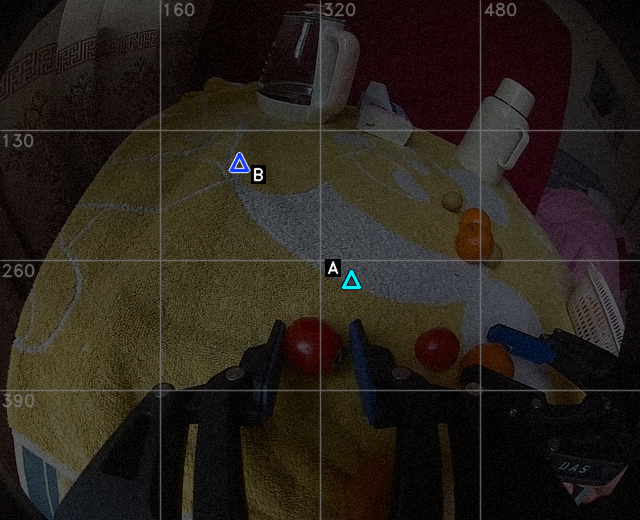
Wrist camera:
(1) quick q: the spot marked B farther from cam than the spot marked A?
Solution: Yes.
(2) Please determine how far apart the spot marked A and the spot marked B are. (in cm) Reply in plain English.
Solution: The direct distance between the spot marked A and the spot marked B works out to 15.4cm.
